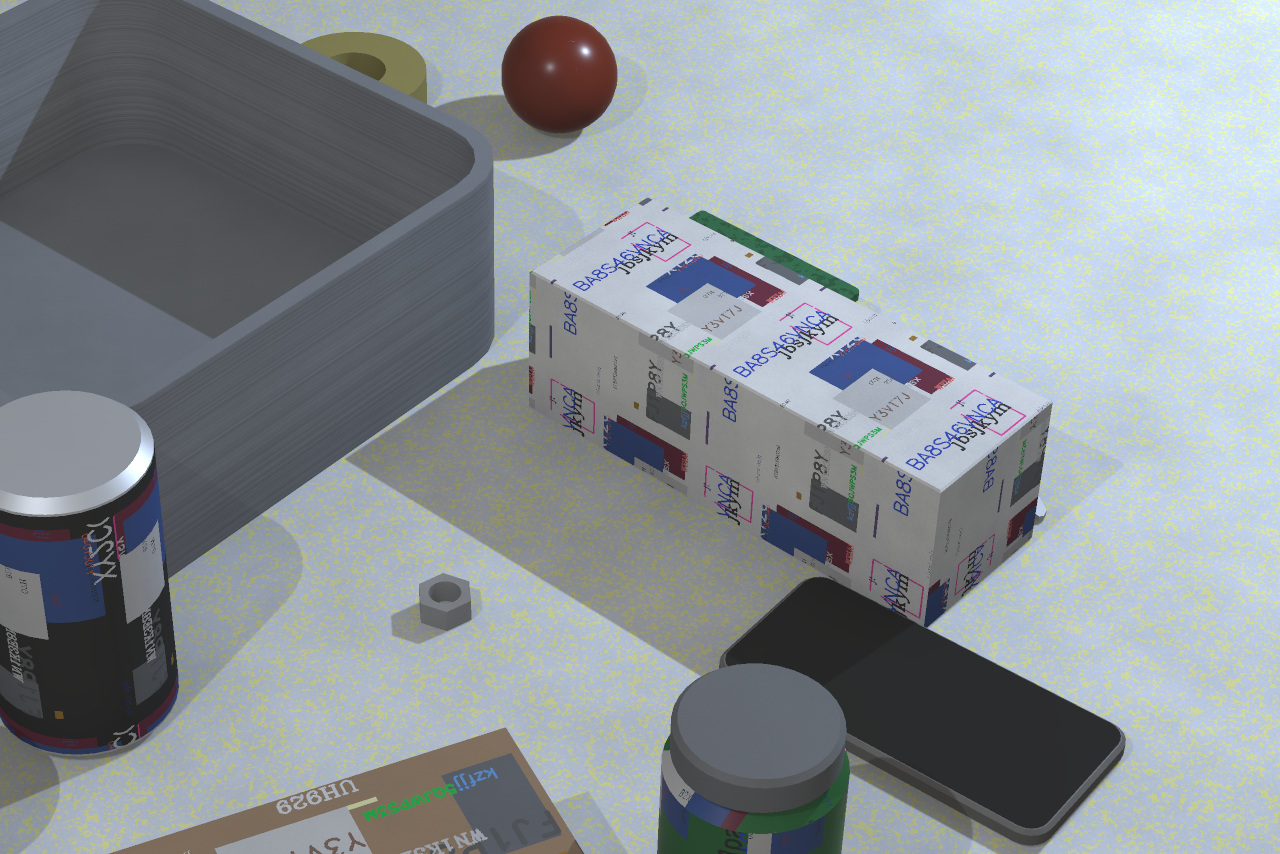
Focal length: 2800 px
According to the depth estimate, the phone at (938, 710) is 103 centimeters from the camera.
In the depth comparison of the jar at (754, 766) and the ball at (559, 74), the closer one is the jar.
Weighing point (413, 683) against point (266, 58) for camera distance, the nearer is point (413, 683).
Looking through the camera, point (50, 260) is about 124 centimeters away.
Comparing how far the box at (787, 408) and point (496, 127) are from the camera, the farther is point (496, 127).
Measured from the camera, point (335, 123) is 122 centimeters away.
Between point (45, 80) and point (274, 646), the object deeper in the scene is point (45, 80).
